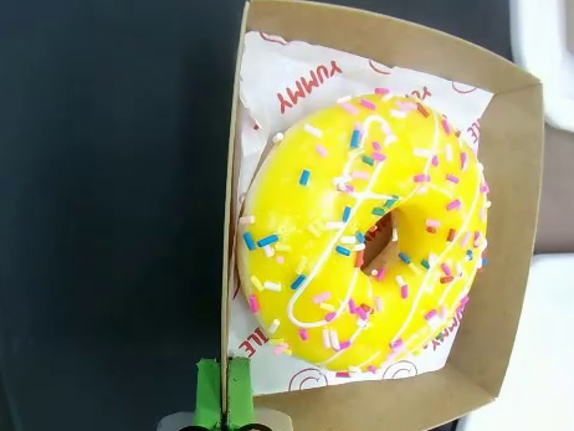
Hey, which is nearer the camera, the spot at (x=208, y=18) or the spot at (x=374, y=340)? the spot at (x=374, y=340)
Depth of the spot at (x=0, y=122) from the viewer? ~15.5 centimeters
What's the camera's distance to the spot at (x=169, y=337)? ~19.2 centimeters
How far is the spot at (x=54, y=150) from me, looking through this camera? ~16.4 centimeters
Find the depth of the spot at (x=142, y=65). ~17.0 centimeters
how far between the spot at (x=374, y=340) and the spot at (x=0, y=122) ~16.4 centimeters
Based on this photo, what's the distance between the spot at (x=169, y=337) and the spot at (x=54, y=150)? ~9.6 centimeters
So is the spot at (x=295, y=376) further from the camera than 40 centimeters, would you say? no
